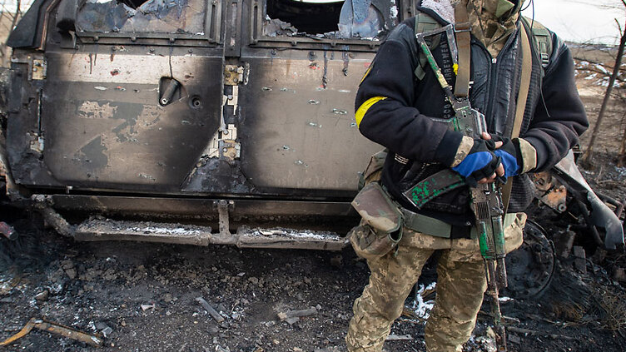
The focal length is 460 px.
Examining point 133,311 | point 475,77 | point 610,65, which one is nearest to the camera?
point 475,77

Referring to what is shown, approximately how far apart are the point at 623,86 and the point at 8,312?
725cm

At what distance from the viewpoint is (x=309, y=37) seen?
118 inches

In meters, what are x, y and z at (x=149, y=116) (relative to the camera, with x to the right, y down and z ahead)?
(-1.06, -0.39, 2.85)

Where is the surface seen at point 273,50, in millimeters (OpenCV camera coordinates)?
(-262, -807, 2955)

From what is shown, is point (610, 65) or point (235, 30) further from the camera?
point (610, 65)

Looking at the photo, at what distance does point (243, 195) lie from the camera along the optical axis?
306cm

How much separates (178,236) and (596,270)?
2991 millimetres

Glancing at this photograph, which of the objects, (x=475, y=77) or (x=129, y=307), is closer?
(x=475, y=77)

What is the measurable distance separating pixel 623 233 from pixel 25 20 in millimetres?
3933

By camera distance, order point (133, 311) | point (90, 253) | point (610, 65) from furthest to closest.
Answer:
point (610, 65)
point (90, 253)
point (133, 311)

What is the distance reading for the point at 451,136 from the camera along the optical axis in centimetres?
167

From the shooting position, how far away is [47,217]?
284 cm

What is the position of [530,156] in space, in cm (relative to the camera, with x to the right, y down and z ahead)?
(76, -7, 179)

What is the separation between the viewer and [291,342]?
8.79 ft

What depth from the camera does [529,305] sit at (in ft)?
10.8

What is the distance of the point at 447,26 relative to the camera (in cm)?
178

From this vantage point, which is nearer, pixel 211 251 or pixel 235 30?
pixel 235 30

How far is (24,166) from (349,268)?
2413 mm

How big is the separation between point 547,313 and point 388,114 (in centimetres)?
226

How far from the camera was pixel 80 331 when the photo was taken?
249 cm

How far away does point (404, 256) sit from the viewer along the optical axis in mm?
1983

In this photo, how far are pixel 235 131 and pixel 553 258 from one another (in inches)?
89.0
